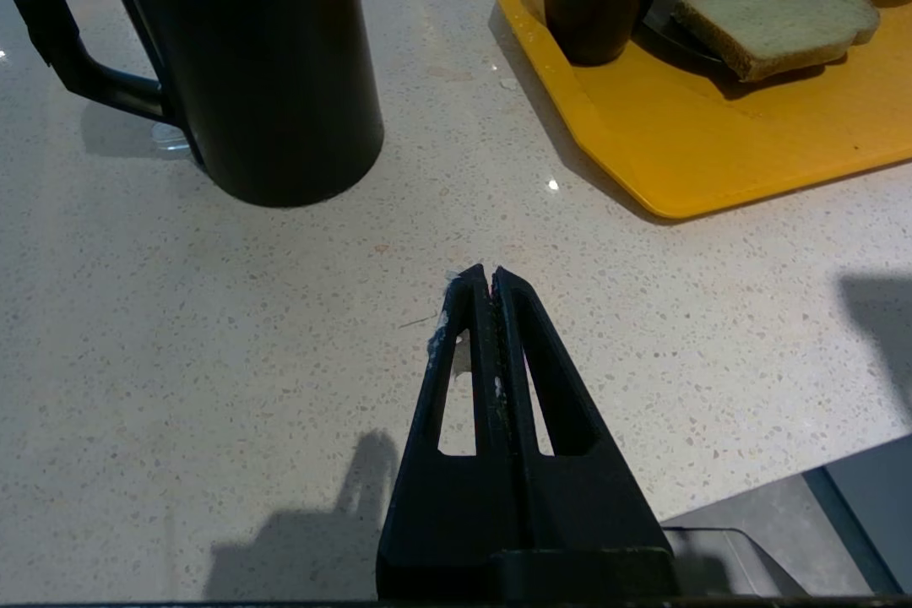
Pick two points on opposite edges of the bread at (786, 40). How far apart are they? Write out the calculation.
True size ~ 12.9 cm
Opposite edges: (702, 40), (868, 40)
Size in pixels = 868 - 702 = 166 px
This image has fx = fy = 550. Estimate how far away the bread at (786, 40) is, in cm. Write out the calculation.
Depth = focal length * true size / size in pixels = 550 * 12.9 / 166 = 42.7 cm
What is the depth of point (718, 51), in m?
0.421
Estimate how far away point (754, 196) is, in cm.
37.2
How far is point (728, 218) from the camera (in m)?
0.375
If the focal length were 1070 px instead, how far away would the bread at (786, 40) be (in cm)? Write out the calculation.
Depth = focal length * true size / size in pixels = 1070 * 12.9 / 166 = 83.2 cm
